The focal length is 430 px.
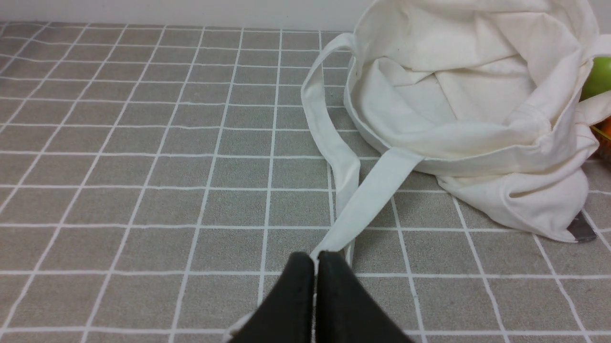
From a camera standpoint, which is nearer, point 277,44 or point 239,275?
point 239,275

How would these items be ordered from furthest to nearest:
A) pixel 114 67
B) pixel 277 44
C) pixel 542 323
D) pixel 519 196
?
pixel 277 44 > pixel 114 67 > pixel 519 196 > pixel 542 323

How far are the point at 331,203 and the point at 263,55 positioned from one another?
240mm

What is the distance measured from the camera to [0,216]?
0.30 m

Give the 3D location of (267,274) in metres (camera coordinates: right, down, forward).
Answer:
(-0.026, 0.062, 0.276)

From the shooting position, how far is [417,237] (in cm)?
30.2

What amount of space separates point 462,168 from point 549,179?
57mm

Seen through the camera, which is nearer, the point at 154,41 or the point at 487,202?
the point at 487,202

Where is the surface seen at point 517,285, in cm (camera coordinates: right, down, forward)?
(13.4, 6.9, 27.6)

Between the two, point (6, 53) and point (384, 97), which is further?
point (6, 53)

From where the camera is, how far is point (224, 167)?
1.145ft

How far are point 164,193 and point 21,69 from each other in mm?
256

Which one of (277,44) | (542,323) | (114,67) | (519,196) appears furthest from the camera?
(277,44)

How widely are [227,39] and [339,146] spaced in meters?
0.26

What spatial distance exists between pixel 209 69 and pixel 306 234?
0.805 feet

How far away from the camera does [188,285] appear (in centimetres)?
26.8

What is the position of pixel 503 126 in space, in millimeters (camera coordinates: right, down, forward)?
(131, -34, 289)

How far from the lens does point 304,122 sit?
0.40m

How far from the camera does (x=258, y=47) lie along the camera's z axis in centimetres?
50.3

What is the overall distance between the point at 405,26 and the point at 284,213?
0.769 ft

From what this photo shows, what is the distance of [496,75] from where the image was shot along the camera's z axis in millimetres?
439

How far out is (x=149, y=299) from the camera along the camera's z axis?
0.26 metres

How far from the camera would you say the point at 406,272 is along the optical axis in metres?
0.28
